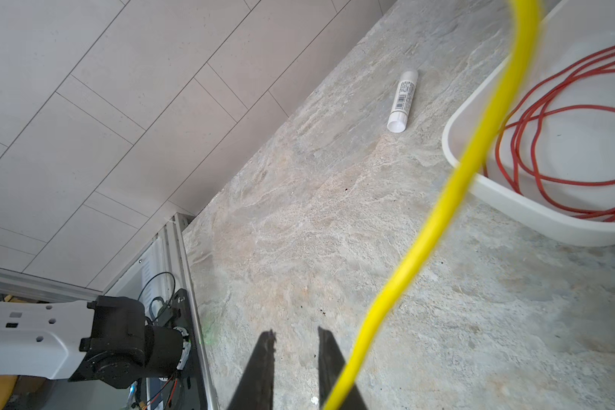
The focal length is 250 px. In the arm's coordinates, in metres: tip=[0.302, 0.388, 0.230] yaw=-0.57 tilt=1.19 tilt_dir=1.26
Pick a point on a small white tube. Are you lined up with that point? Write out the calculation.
Small white tube: pixel (408, 79)
Going straight down, the gripper lands at: (412, 381)
Error right in the image ≈ 0.097 m
Error up in the image ≈ 0.343 m
Image right, in the arm's axes = (cos(yaw), sin(yaw)) = (cos(-0.57), sin(-0.57)) = (0.842, -0.540)
Image up, in the arm's axes = (-sin(yaw), cos(yaw)) = (0.540, 0.842)
Move = error right × image right + error up × image up = 0.097 × (0.842, -0.540) + 0.343 × (0.540, 0.842) = (0.267, 0.236) m
New position = tip + move = (0.302, 0.388) + (0.267, 0.236) = (0.569, 0.624) m
Length of the move = √(0.267² + 0.236²) = 0.356 m
Lined up (within 0.02 m)? 0.356 ≥ 0.02, so no
